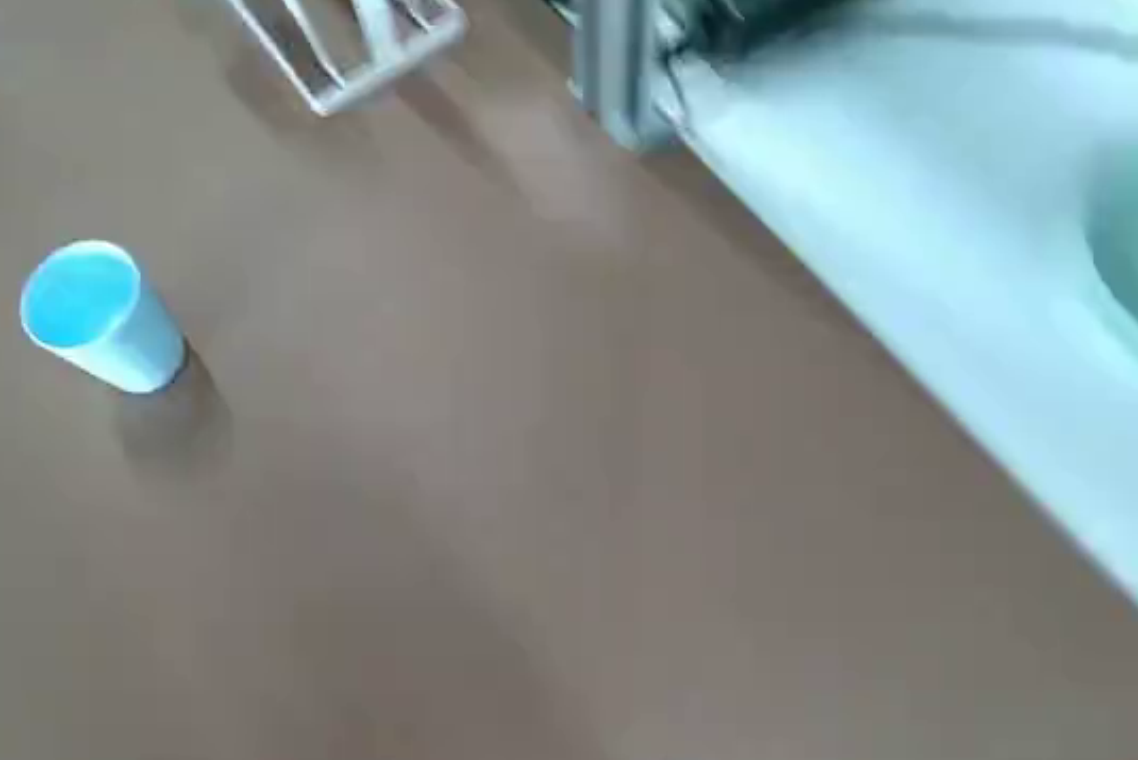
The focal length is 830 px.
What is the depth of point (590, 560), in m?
0.48
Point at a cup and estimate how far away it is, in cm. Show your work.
Location: (92, 309)
Endpoints: (80, 368), (135, 265)
Span in pixels = sqrt((135 - 80)^2 + (368 - 265)^2) = 117 px
Actual span: about 7.4 cm
Depth = focal length * actual span / span in pixels = 830 * 7.4 / 117 = 52.5 cm
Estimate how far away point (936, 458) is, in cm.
47.1
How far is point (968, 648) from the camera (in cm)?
43.7
